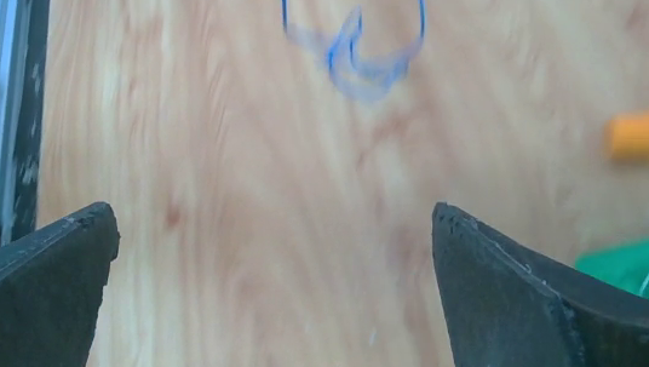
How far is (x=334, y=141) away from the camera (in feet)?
1.22

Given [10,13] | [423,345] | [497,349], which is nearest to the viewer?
[497,349]

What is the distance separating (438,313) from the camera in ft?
1.04

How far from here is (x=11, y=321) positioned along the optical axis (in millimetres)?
93

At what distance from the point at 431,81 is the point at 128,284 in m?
0.26

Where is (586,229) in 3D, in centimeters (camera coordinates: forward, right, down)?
(31.9, 15.4, 2.7)

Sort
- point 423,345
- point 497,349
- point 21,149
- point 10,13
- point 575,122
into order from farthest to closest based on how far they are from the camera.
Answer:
point 10,13 → point 21,149 → point 575,122 → point 423,345 → point 497,349

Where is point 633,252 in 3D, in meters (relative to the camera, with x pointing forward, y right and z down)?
(0.259, 0.147, 0.032)

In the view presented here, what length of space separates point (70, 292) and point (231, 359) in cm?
22.7

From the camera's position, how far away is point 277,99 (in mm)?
394

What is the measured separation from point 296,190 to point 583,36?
0.23 m

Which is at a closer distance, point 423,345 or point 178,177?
point 423,345

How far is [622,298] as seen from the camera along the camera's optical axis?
3.32 inches

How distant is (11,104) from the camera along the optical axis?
44.5 centimetres

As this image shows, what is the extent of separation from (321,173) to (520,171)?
0.423ft

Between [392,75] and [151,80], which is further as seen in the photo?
[151,80]

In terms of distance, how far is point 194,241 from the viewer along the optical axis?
1.191ft

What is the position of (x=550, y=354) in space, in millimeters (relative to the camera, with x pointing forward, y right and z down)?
(82, 34, 26)

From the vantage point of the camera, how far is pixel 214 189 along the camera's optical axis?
0.38 metres

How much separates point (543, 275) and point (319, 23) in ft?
1.16

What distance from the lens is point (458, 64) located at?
14.81 inches

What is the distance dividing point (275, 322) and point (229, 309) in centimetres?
3.3

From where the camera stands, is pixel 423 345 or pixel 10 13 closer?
pixel 423 345
